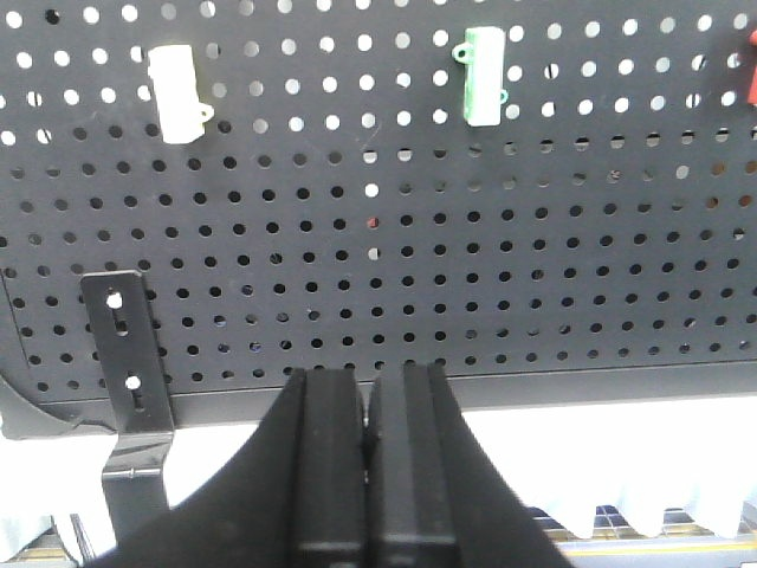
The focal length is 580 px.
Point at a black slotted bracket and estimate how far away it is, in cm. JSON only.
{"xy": [124, 344], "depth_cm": 29.5}
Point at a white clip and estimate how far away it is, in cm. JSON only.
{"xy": [179, 94], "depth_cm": 24.0}
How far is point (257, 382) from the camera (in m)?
0.309
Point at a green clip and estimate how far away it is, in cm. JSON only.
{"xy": [485, 73], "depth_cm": 23.9}
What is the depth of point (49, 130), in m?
0.258
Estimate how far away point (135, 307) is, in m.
0.288
